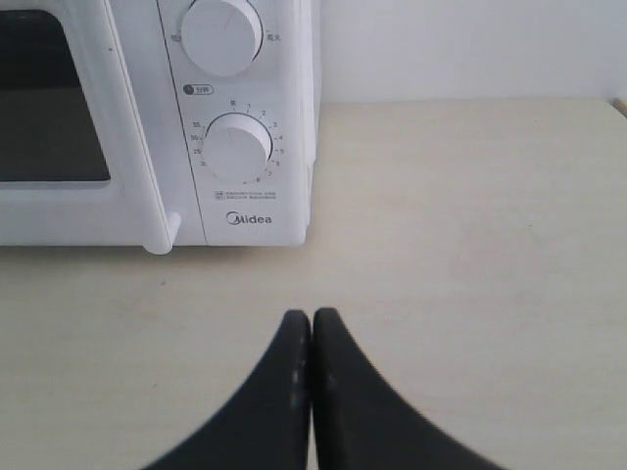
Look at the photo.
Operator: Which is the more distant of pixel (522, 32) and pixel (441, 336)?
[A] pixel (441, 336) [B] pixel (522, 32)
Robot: B
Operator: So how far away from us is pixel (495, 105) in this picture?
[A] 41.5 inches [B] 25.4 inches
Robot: B
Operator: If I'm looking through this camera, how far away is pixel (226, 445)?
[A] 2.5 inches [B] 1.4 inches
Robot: A
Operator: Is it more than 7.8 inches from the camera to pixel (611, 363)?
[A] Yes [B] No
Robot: A
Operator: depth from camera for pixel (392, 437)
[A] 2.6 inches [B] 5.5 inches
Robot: A
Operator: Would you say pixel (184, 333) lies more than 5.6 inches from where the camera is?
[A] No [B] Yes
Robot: B
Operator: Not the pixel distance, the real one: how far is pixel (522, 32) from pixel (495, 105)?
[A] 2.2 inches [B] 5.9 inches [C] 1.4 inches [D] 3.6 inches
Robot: D
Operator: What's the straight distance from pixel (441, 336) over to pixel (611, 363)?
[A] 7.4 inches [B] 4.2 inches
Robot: B
